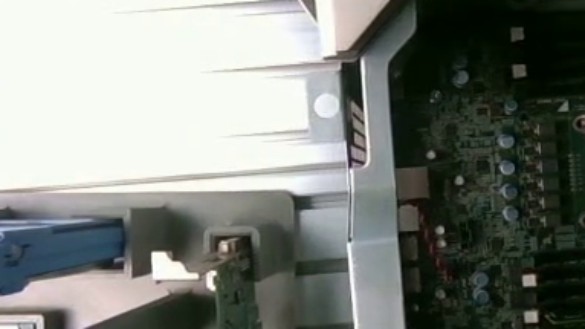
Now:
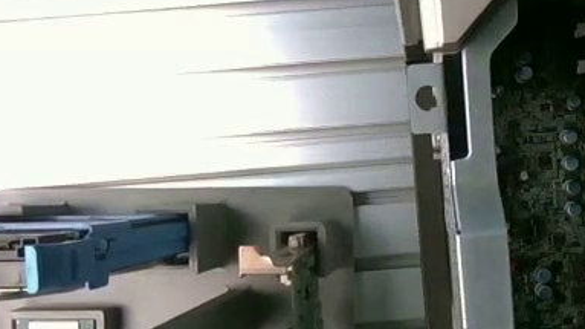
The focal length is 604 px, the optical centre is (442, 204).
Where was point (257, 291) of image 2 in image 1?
[199, 295]
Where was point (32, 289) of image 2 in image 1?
out of view
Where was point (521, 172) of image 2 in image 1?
[457, 176]
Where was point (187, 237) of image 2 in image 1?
[121, 242]
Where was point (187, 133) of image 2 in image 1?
[129, 138]
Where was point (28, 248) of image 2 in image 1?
out of view
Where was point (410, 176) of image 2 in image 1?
hidden
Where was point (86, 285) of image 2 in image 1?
out of view
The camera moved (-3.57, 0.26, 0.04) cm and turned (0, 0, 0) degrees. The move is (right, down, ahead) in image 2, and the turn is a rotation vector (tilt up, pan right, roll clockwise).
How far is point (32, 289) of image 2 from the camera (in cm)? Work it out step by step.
Same point in image 1: out of view, so can't triangulate
Estimated depth: about 19.9 cm
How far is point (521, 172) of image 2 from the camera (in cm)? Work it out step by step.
Same point in image 1: (457, 176)
Lens distortion: small
Without the rotation = (457, 176) rotated by (0, 0, 0) degrees = (457, 176)
Parallax in x = 457 - 521 = -64 px
Pixels from centre = 457 - 442 = 15 px
Depth = (focal length * move right - pixels from centre * move ahead) / parallax = (604 * (-3.57) - 15 * 0.04) / (-64) = (-2156.28 - 0.6) / (-64) = -2156.88 / (-64) = 33.7 cm
